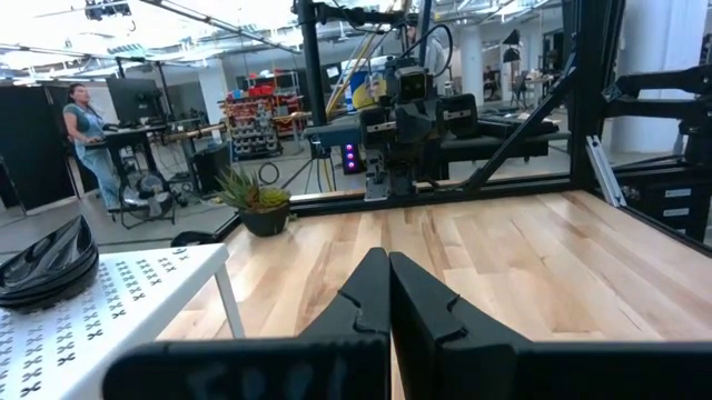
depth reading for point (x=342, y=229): 0.7 metres.
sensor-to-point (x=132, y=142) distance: 3.7 metres.
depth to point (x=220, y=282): 0.3 metres.
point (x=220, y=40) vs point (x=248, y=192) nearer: Point (x=248, y=192).
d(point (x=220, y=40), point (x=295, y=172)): 2.1 metres.
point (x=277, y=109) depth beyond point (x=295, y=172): 0.8 metres.
